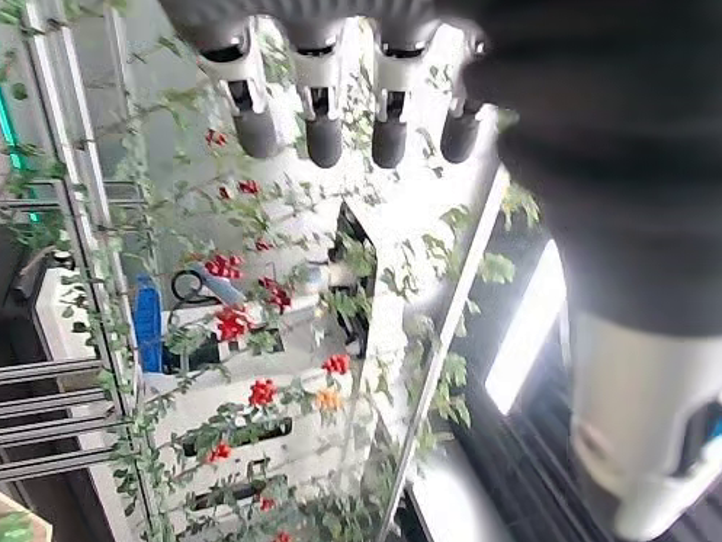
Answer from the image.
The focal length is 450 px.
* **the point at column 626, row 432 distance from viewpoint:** 6.7 cm
